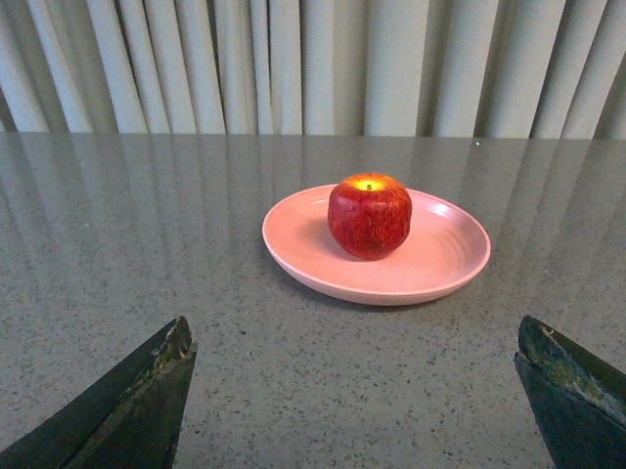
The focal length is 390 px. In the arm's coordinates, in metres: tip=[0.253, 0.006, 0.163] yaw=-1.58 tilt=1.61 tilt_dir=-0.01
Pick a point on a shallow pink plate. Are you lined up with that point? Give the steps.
Shallow pink plate: at (445, 256)
Where the gripper would land if it went straight down: below the picture
Gap right in the picture ≈ 0.112 m
Gap up in the picture ≈ 0.219 m
Picture right, in the arm's axes = (cos(yaw), sin(yaw)) = (cos(-1.58), sin(-1.58)) = (-0.009, -1.000)
Picture up, in the arm's axes = (-sin(yaw), cos(yaw)) = (1.000, -0.009)
Move = gap right × picture right + gap up × picture up = 0.112 × (-0.009, -1.000) + 0.219 × (1.000, -0.009) = (0.218, -0.114) m
Goal = tip + move = (0.253, 0.006) + (0.218, -0.114) = (0.471, -0.108) m
Distance to move = √(0.218² + (-0.114)²) = 0.246 m
Lined up (within 0.02 m)? 0.246 ≥ 0.02, so no
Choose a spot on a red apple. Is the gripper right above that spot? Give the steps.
Red apple: at (369, 216)
Where the gripper would land if it went straight down: below the picture
Gap right in the picture ≈ 0.037 m
Gap up in the picture ≈ 0.197 m
Picture right, in the arm's axes = (cos(yaw), sin(yaw)) = (cos(-1.58), sin(-1.58)) = (-0.009, -1.000)
Picture up, in the arm's axes = (-sin(yaw), cos(yaw)) = (1.000, -0.009)
Move = gap right × picture right + gap up × picture up = 0.037 × (-0.009, -1.000) + 0.197 × (1.000, -0.009) = (0.197, -0.039) m
Goal = tip + move = (0.253, 0.006) + (0.197, -0.039) = (0.450, -0.033) m
Distance to move = √(0.197² + (-0.039)²) = 0.201 m
Lined up (within 0.02 m)? 0.201 ≥ 0.02, so no
